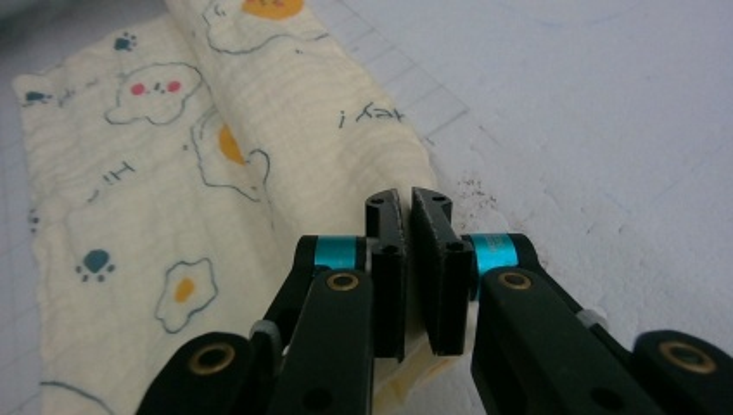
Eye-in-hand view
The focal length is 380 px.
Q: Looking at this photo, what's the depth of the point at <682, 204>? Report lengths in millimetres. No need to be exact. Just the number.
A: 131
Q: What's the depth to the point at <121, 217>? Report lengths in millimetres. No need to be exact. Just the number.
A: 177
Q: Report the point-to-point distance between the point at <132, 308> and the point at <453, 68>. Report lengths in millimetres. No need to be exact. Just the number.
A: 179
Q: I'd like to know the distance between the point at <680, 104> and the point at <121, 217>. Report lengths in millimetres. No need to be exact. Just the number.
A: 248
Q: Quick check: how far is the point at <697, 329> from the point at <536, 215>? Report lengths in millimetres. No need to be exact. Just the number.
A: 56
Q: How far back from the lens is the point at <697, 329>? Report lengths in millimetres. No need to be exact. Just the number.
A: 113
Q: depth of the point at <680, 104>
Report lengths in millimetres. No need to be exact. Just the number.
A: 150
